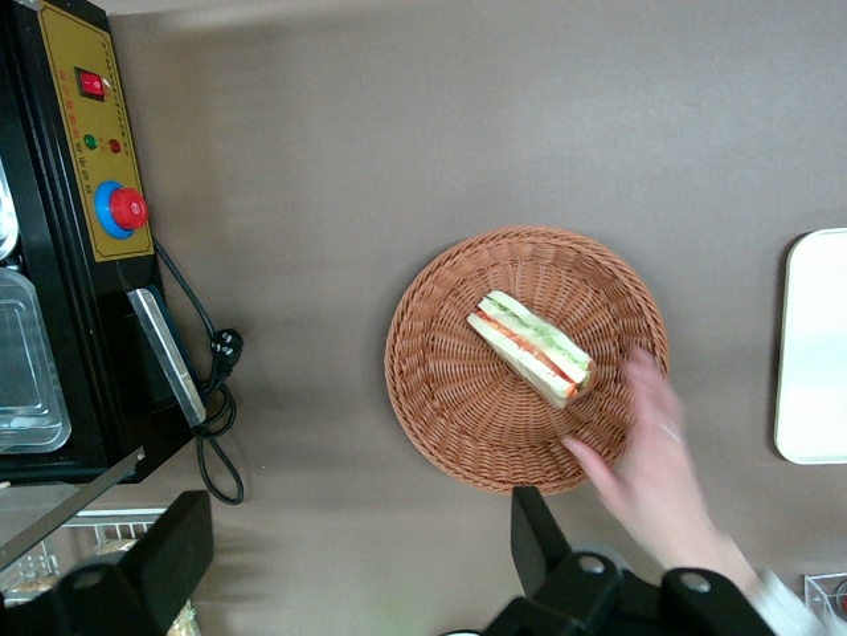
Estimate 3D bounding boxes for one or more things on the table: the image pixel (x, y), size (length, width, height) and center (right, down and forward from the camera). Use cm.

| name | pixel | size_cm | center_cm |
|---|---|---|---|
| black power plug | [226, 345] | [4.4, 3.1, 2.4] | [-22.8, 3.4, 60.9] |

